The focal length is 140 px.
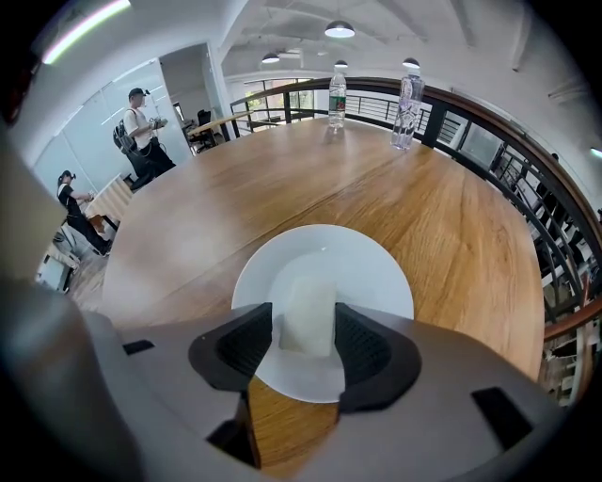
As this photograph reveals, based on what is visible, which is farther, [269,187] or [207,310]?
[269,187]

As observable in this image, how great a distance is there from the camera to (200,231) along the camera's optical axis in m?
0.18

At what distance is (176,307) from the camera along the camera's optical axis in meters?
0.11

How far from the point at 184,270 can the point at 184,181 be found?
0.29m

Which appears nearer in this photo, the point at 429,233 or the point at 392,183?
the point at 429,233

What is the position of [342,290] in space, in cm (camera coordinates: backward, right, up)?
(-11.5, 3.4, -4.5)

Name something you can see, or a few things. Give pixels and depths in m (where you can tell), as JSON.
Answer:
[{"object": "railing", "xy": [489, 133]}, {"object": "wooden table", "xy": [283, 180], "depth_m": 0.234}, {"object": "white round plate", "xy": [376, 274], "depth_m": 0.118}]

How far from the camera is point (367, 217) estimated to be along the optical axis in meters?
0.17

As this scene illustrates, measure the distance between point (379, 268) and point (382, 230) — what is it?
0.06 meters

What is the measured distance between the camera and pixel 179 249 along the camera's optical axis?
0.16 meters

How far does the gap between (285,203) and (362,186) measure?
125 millimetres

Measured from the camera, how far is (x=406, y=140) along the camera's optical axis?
306 millimetres

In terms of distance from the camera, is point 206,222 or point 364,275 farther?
point 206,222

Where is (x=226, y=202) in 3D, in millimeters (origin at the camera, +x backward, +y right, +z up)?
(-209, -122, 56)

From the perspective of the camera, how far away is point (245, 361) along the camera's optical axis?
0.197 ft

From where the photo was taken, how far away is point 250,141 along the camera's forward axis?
41.1cm

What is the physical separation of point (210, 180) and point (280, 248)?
25.8 cm

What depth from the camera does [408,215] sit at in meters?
0.17
